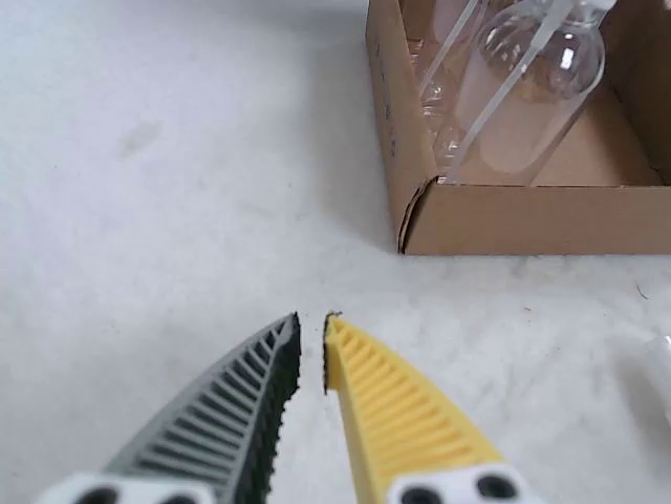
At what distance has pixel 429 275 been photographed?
21.5cm

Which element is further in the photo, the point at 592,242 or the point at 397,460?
the point at 592,242

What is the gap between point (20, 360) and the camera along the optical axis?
179 mm

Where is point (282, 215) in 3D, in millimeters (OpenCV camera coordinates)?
(-26, -18, 228)

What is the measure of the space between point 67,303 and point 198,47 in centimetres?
18.3

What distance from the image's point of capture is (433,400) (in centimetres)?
10.1

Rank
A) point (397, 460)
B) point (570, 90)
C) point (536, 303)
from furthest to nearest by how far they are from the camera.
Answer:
point (536, 303)
point (570, 90)
point (397, 460)

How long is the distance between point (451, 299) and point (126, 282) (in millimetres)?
140

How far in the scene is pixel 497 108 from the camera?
0.17 metres

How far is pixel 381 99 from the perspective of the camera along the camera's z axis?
0.841 feet

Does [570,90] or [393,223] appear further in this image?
[393,223]

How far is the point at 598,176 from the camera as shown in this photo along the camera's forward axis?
259 mm

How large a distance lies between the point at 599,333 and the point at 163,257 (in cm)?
19.3

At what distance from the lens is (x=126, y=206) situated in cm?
22.3

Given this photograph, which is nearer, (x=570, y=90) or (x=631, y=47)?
(x=570, y=90)

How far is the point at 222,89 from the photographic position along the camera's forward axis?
27.7 cm

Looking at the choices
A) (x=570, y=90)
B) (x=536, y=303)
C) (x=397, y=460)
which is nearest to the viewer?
(x=397, y=460)

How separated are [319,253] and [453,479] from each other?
0.14m

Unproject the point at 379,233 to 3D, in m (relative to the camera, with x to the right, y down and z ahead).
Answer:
(0.020, -0.009, 0.226)

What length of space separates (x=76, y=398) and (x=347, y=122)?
0.621ft

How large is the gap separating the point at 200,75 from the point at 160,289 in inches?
5.78

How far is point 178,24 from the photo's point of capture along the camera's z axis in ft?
1.02

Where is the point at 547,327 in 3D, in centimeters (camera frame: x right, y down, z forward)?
(9.1, 3.2, 20.5)
